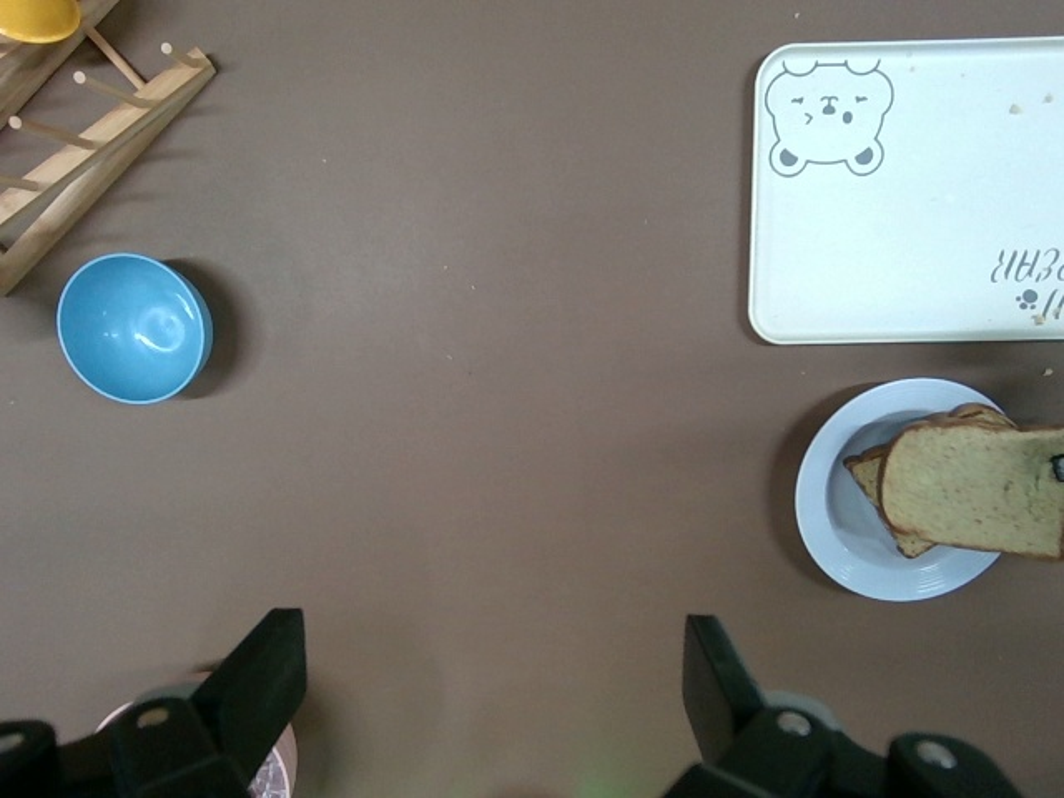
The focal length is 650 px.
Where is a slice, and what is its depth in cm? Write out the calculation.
Pixel: (970, 486)
Endpoints: (969, 547), (977, 423)
Size in the image = √((977 - 969)² + (547 - 423)²) = 124 px
Physical size ≈ 10.6 cm
Depth = focal length · physical size / size in the image = 650 · 10.6 / 124 = 55.6 cm
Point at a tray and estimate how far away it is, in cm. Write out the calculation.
Pixel: (906, 215)
Endpoints: (906, 42), (906, 339)
Size in the image = 339 - 42 = 297 px
Physical size ≈ 26.7 cm
Depth = focal length · physical size / size in the image = 650 · 26.7 / 297 = 58.4 cm
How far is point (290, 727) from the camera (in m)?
0.686
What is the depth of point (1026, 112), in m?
0.581
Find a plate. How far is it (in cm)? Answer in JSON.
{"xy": [848, 539], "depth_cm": 63.0}
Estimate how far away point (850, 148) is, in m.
0.589
